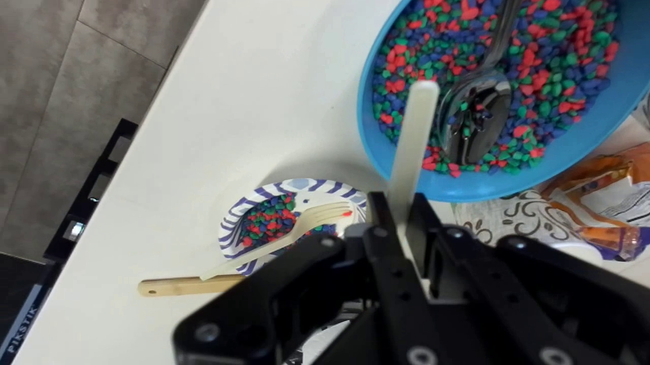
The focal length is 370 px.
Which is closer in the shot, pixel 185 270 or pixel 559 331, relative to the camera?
pixel 559 331

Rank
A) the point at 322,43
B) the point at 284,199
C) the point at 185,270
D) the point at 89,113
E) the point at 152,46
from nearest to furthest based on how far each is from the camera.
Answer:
the point at 322,43, the point at 284,199, the point at 185,270, the point at 152,46, the point at 89,113

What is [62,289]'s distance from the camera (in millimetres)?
408

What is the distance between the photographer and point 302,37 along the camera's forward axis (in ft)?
0.803

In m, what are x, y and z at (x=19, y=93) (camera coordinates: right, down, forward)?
(-0.948, -0.277, 1.147)

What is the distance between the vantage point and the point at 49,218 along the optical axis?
4.948 ft

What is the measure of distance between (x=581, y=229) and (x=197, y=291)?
39.5cm

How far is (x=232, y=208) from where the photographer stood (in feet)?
0.976

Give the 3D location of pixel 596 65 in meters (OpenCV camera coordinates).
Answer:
(0.164, -0.072, 0.227)

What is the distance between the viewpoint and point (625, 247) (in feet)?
1.113

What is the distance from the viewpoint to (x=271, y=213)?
33.9cm

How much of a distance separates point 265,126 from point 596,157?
0.896ft

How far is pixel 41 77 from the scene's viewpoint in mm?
1123

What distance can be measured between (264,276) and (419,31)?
6.76 inches

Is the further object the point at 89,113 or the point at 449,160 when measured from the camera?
the point at 89,113

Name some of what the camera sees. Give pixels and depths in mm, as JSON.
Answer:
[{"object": "white knife", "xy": [414, 140], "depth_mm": 143}, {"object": "white fork", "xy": [284, 238], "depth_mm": 342}, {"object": "metal spoon", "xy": [478, 111], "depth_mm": 249}, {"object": "blue bowl", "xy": [451, 189], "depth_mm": 274}]

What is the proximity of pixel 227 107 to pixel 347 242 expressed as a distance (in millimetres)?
182

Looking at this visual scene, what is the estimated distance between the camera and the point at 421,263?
0.150 metres
